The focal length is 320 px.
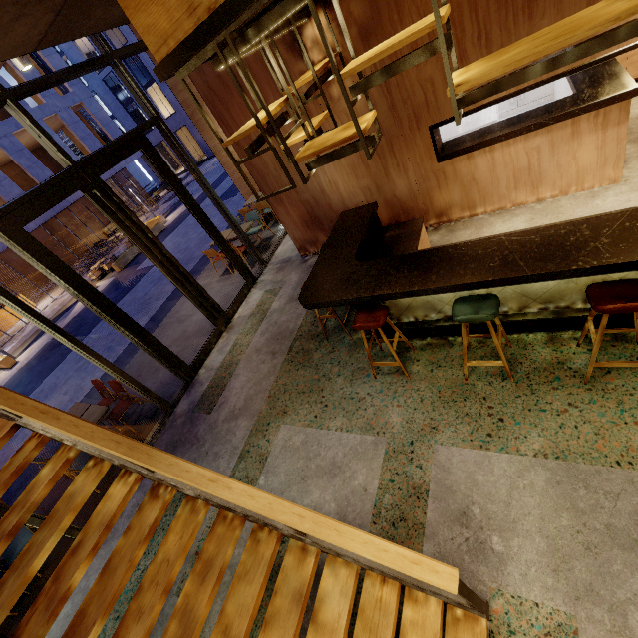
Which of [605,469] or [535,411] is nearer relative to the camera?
[605,469]

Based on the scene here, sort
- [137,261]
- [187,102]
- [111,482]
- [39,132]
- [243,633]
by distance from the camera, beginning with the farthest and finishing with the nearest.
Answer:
[137,261] → [187,102] → [111,482] → [39,132] → [243,633]

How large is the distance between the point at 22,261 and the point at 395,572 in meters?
30.1

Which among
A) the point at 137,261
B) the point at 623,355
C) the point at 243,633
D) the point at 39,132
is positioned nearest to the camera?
the point at 243,633

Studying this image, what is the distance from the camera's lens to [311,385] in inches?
179

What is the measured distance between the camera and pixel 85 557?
85.9 inches

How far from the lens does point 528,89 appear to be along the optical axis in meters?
3.96

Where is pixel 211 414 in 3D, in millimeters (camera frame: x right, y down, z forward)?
(-1726, 1533, 5137)

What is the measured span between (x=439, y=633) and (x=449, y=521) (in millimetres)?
792

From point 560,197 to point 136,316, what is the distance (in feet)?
39.8

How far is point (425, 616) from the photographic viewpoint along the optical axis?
216cm

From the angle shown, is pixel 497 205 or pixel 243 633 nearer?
pixel 243 633

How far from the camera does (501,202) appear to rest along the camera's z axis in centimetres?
511

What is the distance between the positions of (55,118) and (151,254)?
2277cm

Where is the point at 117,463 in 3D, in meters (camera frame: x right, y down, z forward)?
(-1.61, 1.15, 2.54)

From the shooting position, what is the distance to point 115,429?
618cm

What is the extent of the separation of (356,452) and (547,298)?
8.45ft

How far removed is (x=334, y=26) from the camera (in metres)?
4.14

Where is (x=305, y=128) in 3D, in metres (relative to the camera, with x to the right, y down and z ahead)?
(-0.13, -1.87, 3.13)

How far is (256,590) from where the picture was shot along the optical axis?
7.05ft

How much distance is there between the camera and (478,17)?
3672 millimetres

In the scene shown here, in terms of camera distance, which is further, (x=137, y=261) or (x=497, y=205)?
(x=137, y=261)

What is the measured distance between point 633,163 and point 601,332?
3755 mm
